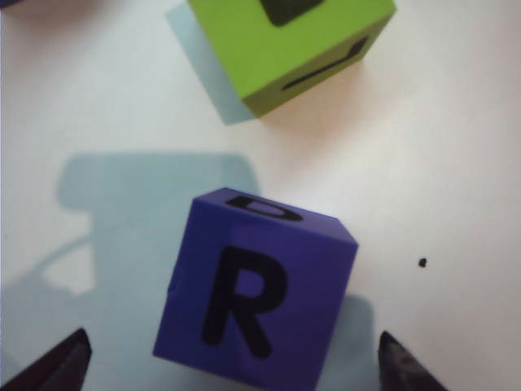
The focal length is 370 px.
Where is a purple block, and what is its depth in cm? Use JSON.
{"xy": [256, 288], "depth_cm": 11.4}
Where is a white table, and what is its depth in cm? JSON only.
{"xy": [455, 163], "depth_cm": 15.4}
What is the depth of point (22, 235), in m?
0.174
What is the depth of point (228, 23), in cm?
10.8
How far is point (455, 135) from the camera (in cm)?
15.3
